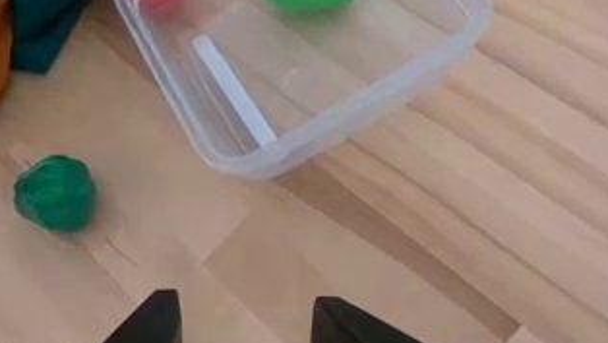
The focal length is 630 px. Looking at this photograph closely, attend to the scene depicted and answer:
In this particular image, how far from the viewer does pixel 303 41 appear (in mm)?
439

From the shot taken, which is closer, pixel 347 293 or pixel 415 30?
pixel 347 293

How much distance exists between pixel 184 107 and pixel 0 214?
0.176 m

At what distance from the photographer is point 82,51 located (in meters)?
0.465

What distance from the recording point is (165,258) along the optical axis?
389 millimetres

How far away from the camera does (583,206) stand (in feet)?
1.215

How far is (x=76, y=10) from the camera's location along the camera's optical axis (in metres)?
0.468

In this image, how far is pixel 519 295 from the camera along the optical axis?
13.99 inches

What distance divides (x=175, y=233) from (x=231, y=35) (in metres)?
0.148

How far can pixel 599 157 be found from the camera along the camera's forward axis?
38.0 cm

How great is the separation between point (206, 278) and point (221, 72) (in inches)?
5.70

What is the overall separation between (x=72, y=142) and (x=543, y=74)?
12.00 inches

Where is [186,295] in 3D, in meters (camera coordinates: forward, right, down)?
(0.378, -0.072, 0.076)

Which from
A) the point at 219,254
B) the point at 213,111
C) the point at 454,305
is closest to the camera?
the point at 454,305

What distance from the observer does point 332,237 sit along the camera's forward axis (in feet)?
1.252

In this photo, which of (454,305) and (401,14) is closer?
(454,305)

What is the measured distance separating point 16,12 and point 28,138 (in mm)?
96

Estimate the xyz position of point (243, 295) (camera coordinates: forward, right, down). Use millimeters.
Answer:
(374, -37, 74)

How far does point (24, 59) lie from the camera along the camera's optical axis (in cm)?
45.7

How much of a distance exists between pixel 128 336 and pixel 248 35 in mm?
382

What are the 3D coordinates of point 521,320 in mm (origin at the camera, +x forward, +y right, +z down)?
(350, 111, 78)

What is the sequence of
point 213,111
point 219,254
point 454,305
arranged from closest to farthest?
point 454,305
point 219,254
point 213,111

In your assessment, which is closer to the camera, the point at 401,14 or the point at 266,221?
the point at 266,221
